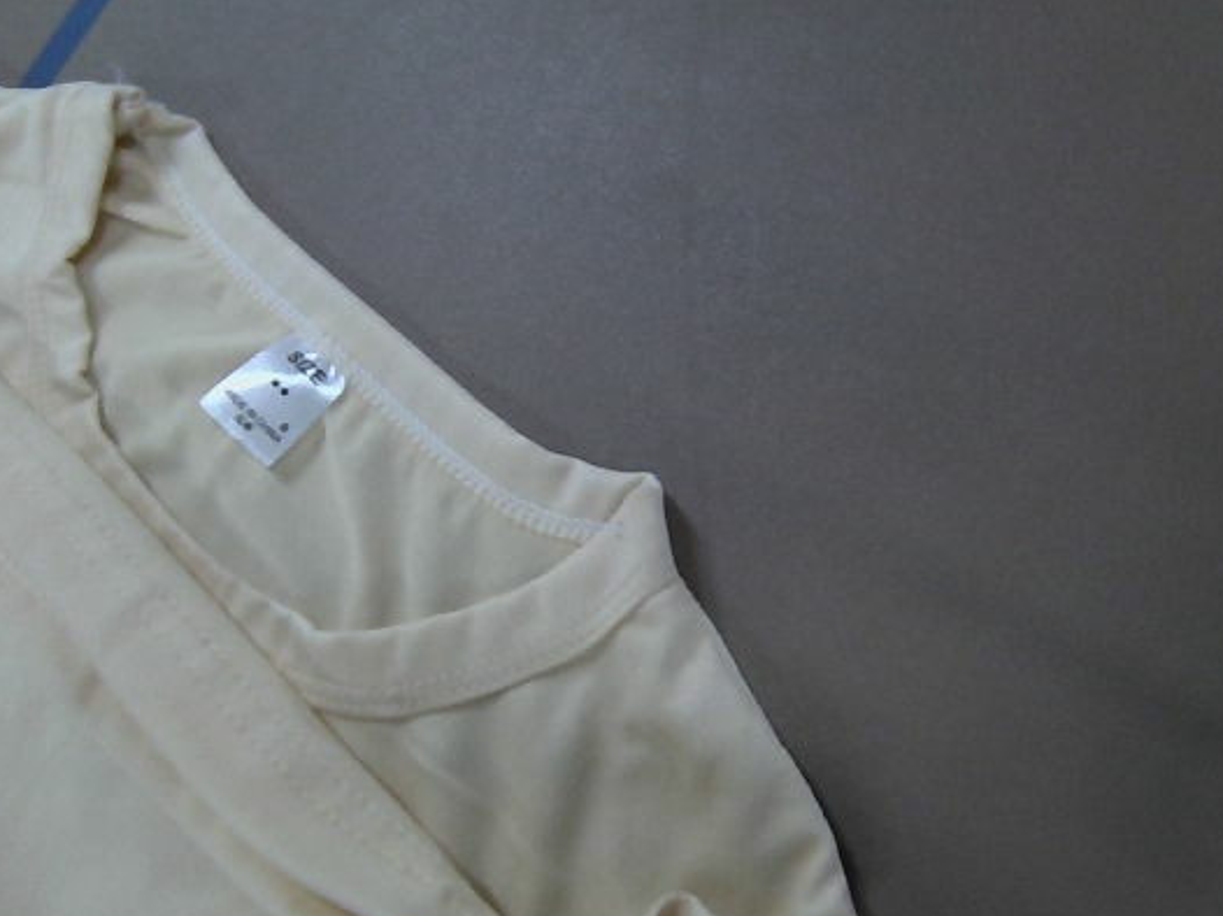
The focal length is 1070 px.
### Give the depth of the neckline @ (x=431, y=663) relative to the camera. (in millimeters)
209

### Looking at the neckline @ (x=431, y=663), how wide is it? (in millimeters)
69

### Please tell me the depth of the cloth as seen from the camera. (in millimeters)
206

